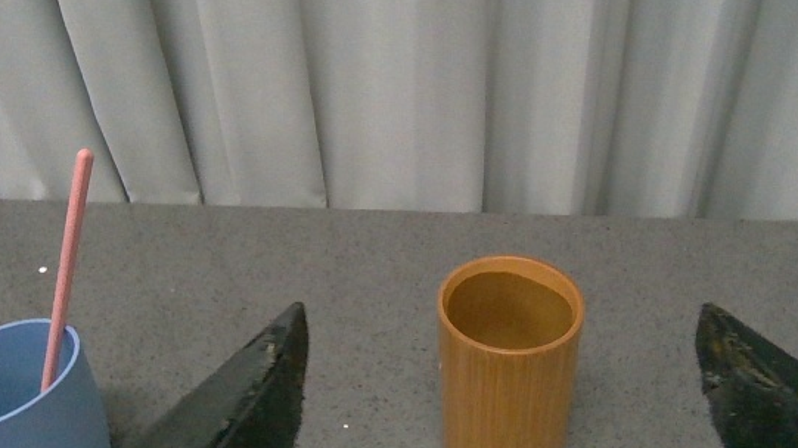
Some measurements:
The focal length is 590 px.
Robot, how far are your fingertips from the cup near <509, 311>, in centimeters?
28.4
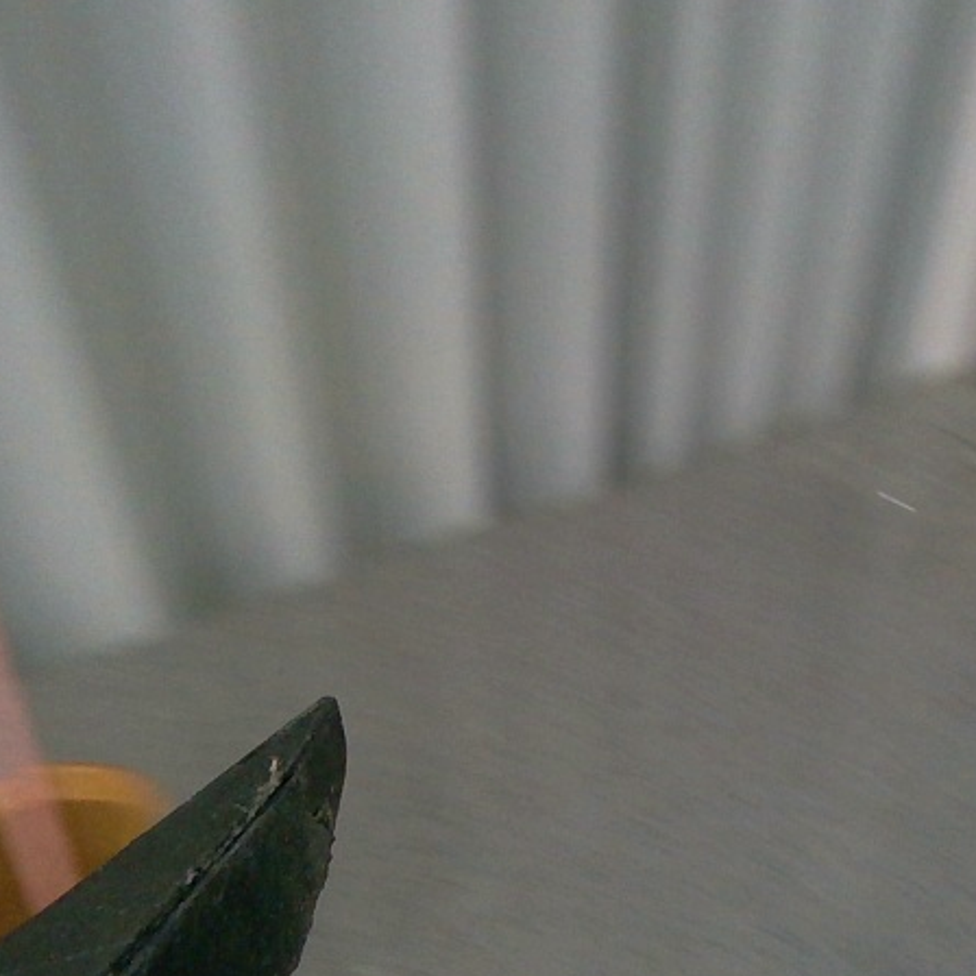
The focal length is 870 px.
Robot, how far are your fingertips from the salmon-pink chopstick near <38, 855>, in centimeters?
29.7
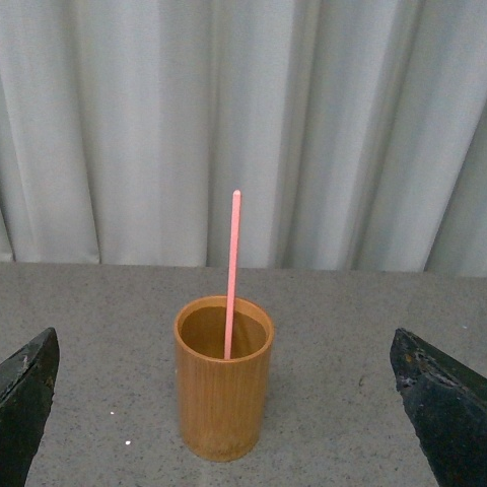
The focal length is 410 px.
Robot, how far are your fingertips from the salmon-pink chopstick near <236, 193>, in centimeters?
27.1
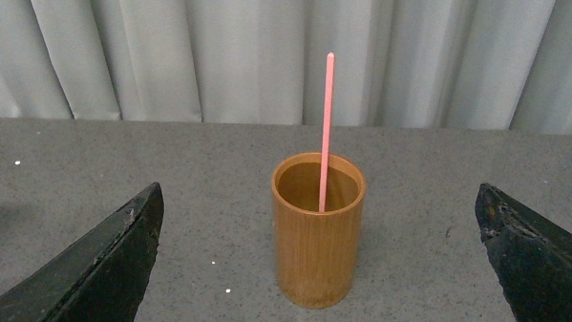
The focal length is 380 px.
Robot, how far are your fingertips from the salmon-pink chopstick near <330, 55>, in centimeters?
27.0
